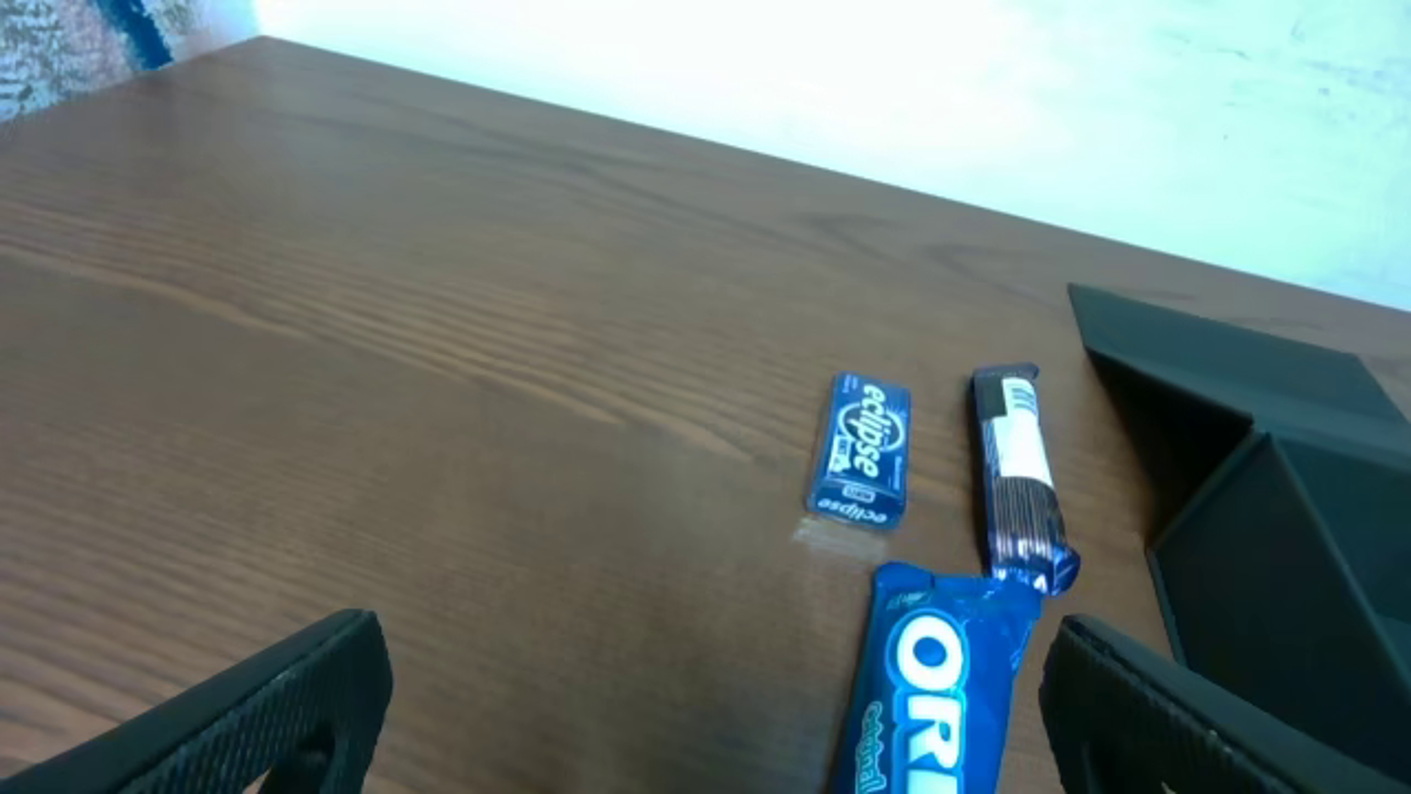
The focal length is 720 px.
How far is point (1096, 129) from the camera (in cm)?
56.4
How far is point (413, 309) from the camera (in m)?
0.371
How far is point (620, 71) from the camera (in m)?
0.605
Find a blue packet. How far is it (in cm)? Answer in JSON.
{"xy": [953, 620], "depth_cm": 23.4}
